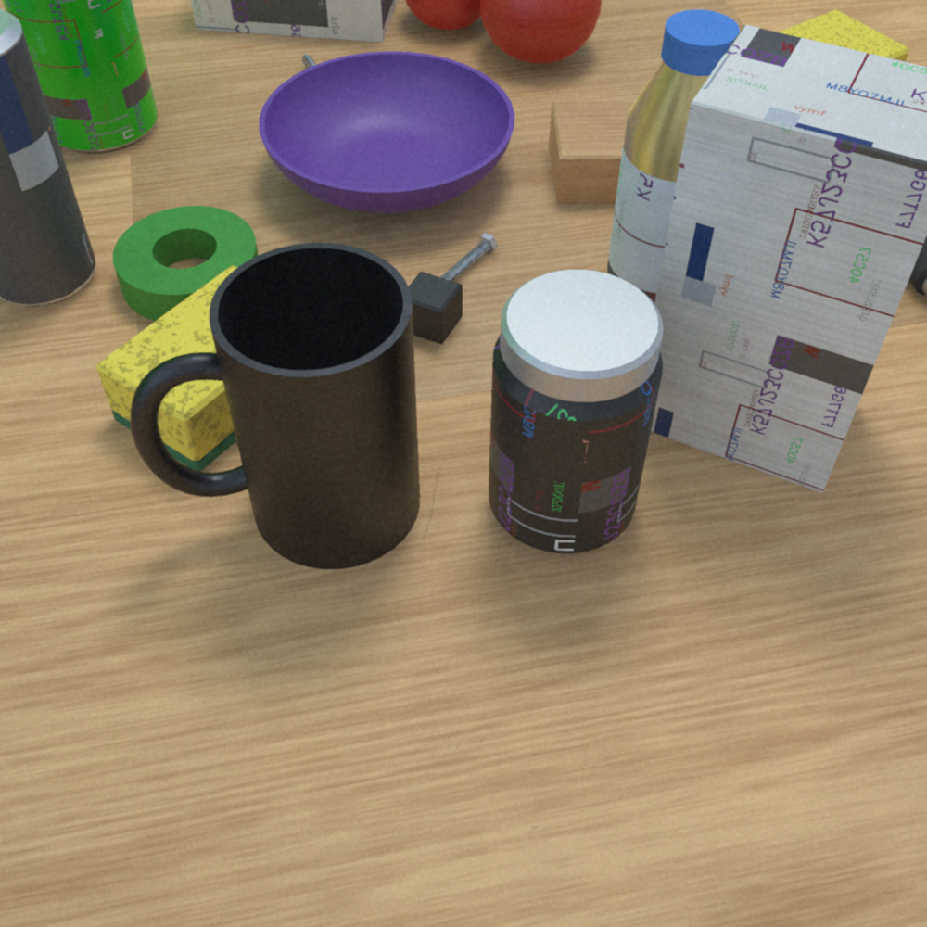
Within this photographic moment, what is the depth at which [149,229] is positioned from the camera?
1.814 ft

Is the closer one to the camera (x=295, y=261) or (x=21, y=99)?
(x=295, y=261)

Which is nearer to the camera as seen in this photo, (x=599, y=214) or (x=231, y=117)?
(x=599, y=214)

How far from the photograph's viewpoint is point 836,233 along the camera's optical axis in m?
0.377

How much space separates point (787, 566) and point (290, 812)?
0.217m

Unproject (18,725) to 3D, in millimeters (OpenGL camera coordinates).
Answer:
(-162, -95, -394)

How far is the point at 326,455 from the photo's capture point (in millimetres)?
387

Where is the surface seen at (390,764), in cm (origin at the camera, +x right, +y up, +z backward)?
(-2.6, -10.7, -38.5)

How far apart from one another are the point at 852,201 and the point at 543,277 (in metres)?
0.108

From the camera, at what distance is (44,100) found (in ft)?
1.601

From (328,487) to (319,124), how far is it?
0.309 m

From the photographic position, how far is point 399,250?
22.55 inches

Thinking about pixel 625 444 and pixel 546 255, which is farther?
pixel 546 255

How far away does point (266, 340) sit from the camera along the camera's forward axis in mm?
422

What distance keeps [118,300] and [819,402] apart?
1.117 ft

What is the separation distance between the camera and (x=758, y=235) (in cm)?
39.2

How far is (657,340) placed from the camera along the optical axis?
0.377m
